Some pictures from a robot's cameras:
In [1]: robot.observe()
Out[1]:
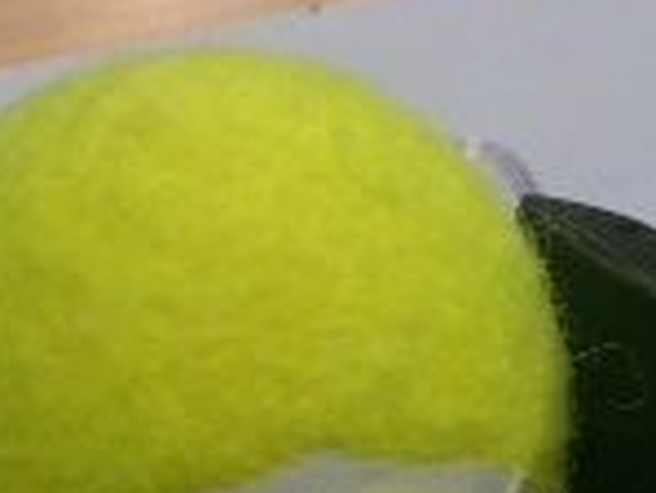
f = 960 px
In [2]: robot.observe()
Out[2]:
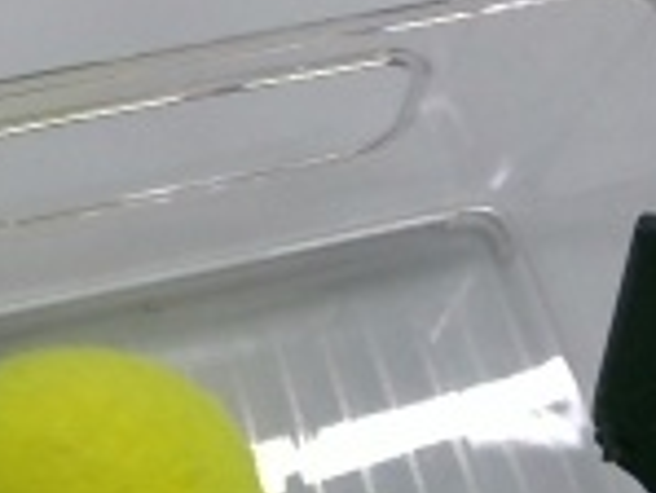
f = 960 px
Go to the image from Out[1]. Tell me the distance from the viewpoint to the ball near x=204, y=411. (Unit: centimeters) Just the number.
7.3
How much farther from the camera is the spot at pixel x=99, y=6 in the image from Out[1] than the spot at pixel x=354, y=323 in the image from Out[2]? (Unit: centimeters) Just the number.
11.7
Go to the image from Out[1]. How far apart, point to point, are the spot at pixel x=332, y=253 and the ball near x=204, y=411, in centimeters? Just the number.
1.7
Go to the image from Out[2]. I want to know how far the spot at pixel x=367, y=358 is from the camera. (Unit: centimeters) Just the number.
21.3
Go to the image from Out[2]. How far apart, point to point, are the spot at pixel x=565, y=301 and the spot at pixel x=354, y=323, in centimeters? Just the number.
4.7
